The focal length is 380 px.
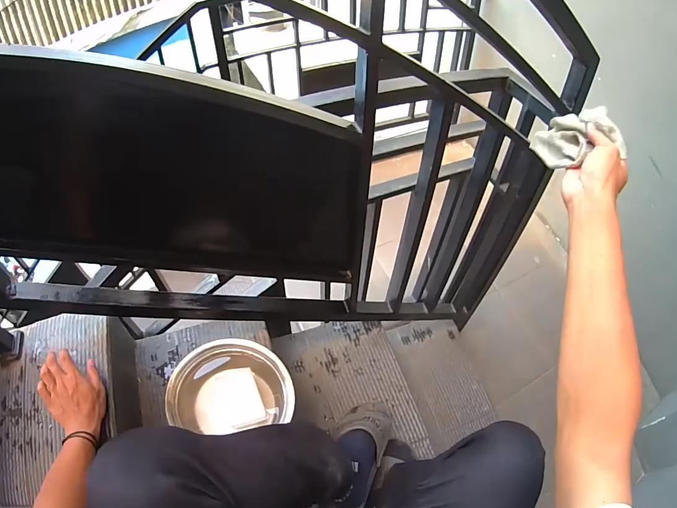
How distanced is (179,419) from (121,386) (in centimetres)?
12.7

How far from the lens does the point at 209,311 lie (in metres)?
0.77

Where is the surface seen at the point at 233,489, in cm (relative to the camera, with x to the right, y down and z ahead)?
(-9.6, 22.3, 30.1)

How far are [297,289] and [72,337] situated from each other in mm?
884

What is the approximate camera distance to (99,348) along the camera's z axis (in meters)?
0.56

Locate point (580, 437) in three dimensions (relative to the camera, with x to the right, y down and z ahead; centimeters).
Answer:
(22.8, 16.3, 27.0)

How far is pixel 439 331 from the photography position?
1.18 m

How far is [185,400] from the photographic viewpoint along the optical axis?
2.055ft

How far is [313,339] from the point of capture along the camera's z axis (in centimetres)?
96.4

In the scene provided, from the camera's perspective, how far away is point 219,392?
66.1cm

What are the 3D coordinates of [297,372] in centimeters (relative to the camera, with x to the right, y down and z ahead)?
(-9.9, 29.2, 91.1)

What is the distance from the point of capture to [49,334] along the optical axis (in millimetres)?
569

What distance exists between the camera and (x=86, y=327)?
0.59m

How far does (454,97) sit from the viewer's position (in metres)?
0.48

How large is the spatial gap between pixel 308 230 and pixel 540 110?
522 mm
